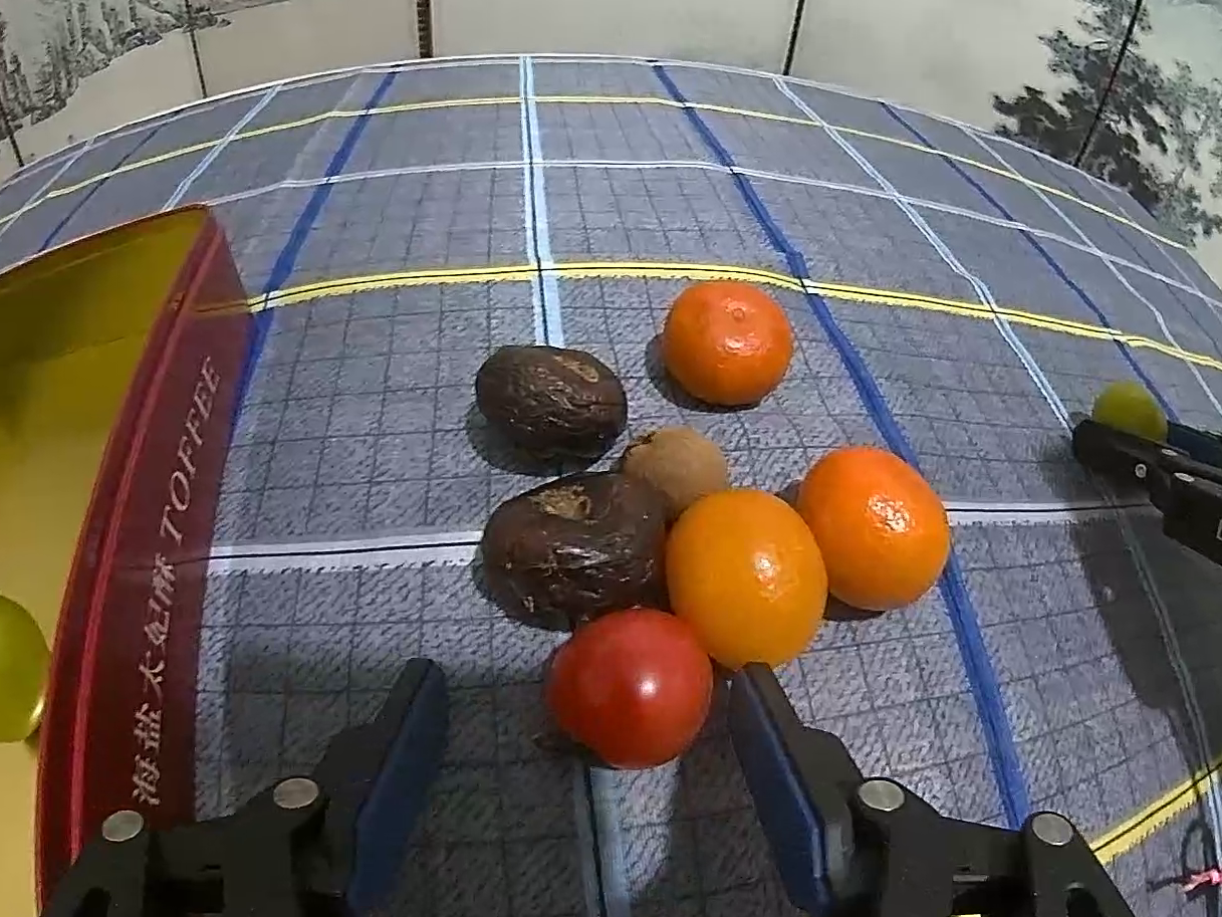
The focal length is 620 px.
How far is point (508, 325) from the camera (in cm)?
19.5
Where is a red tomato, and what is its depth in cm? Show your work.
Location: (629, 685)
Opposite edges: (557, 728), (707, 654)
Apparent span = √((707 − 557)² + (728 − 654)²) = 167 px
Actual span ≈ 3.1 cm
Depth = focal length × actual span / apparent span = 620 × 3.1 / 167 = 11.5 cm
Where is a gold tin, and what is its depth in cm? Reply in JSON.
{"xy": [111, 454], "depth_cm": 9.9}
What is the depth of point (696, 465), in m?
0.14
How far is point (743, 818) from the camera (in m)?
0.12
